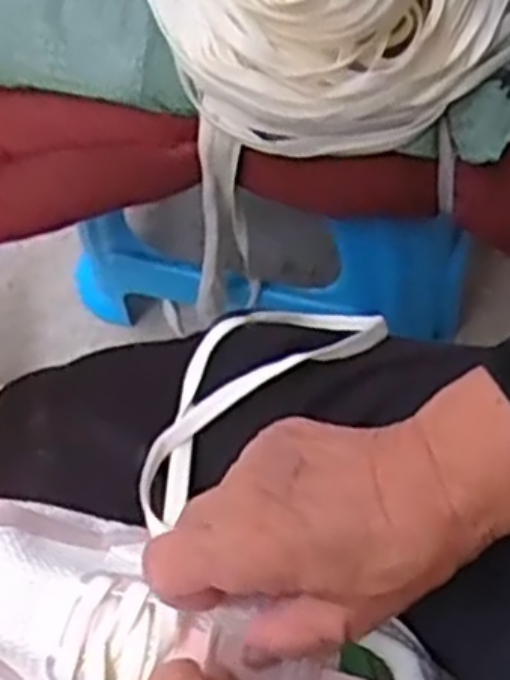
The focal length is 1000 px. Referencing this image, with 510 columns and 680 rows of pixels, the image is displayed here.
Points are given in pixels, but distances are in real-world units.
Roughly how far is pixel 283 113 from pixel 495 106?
115mm

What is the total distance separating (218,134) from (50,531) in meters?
0.23

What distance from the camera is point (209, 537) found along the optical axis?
0.34 meters

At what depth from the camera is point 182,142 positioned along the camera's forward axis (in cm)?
54.8

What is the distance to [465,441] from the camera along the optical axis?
32.1 cm

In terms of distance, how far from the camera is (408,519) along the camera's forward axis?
322mm

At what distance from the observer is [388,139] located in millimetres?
523

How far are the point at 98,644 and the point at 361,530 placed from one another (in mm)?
124

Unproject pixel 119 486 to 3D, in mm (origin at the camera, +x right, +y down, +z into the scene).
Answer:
(-62, 69, 469)

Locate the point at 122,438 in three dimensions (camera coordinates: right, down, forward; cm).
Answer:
(-6.3, 4.8, 48.4)

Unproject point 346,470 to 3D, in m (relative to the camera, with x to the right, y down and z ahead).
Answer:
(0.031, 0.044, 0.336)

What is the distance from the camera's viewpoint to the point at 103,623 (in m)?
0.38

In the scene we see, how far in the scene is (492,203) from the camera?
56.6cm

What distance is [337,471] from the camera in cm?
33.7

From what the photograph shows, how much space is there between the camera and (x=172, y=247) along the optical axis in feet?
2.34
